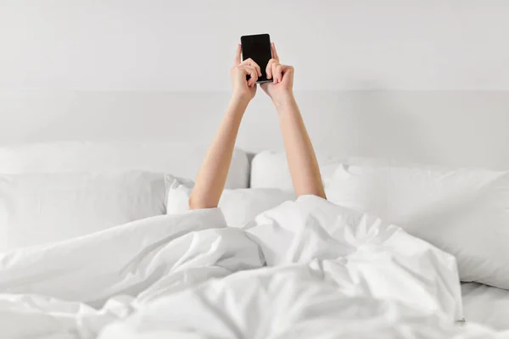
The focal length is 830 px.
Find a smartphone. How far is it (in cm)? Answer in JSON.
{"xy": [257, 52], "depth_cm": 226.9}
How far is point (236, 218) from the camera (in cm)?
212.1
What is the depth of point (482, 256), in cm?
197.2
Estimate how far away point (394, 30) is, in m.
2.45
